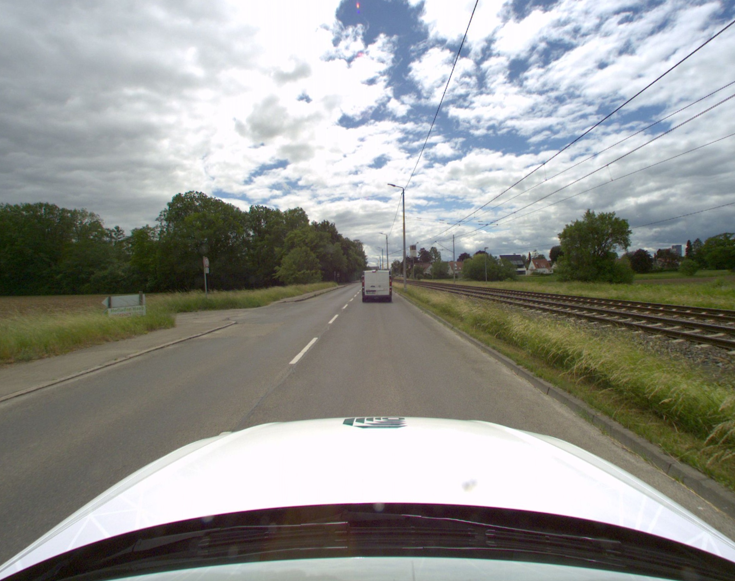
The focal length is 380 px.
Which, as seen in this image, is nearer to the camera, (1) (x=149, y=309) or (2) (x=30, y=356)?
(2) (x=30, y=356)

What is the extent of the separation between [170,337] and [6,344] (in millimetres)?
3526

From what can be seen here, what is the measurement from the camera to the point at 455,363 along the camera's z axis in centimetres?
665

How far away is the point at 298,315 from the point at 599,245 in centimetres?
4153

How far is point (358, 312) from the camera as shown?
16.2 metres

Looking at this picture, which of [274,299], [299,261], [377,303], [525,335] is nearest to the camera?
[525,335]

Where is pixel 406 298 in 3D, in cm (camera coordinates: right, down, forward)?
(272, 53, 2614)

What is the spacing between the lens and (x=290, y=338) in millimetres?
9780

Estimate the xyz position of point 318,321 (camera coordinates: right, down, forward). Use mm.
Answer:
(-1735, 1075, 13422)

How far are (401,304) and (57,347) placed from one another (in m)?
15.1

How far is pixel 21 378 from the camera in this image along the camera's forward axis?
6.46m

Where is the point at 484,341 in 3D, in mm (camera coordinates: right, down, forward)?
(2533, 1072, 8191)

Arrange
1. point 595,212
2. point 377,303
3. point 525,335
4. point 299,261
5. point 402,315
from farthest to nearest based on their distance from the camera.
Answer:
point 299,261 → point 595,212 → point 377,303 → point 402,315 → point 525,335

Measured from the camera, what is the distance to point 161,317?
13318 mm

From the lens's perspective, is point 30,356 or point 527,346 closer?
point 527,346

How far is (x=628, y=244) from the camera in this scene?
42.4 metres

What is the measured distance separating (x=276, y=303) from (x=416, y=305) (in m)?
10.7

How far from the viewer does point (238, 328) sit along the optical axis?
12.7m

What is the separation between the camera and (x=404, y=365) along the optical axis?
648 cm

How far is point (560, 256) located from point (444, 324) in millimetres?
43885

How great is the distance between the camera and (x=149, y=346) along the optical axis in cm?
926

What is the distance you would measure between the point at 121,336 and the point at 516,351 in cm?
1021
